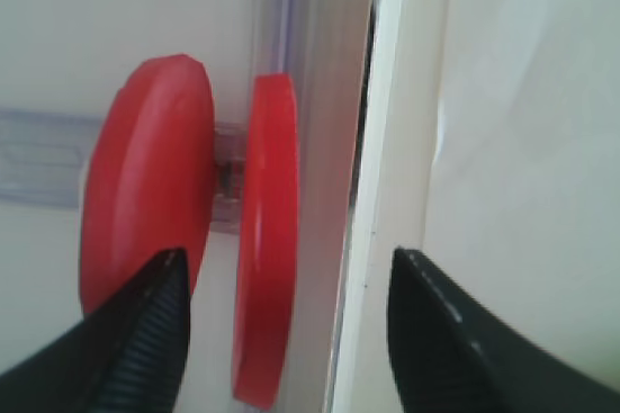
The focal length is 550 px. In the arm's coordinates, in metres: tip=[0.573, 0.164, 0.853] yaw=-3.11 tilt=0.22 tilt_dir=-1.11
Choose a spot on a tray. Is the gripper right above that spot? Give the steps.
Tray: pixel (316, 180)
Going straight down, the gripper lands at: (288, 271)
Offset right in the picture ≈ 0.005 m
Offset up in the picture ≈ 0.004 m
Picture right, in the arm's axes = (cos(yaw), sin(yaw)) = (cos(-3.11), sin(-3.11)) = (-1.000, -0.032)
Picture up, in the arm's axes = (-sin(yaw), cos(yaw)) = (0.032, -1.000)
Move = offset right × picture right + offset up × picture up = 0.005 × (-1.000, -0.032) + 0.004 × (0.032, -1.000) = (-0.005, -0.004) m
Target = tip + move = (0.573, 0.164) + (-0.005, -0.004) = (0.568, 0.160) m
Length of the move = √((-0.005)² + (-0.004)²) = 0.006 m
Lined up (within 0.02 m)? 0.006 < 0.02, so yes
